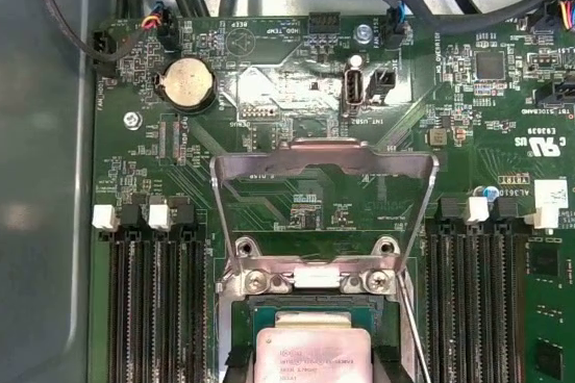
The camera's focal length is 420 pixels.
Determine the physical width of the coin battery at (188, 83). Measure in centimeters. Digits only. 2.1
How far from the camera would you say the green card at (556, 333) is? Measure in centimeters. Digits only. 13.8
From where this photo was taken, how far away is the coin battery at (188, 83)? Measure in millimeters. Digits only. 163
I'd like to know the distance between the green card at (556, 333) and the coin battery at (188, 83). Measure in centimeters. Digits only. 16.1
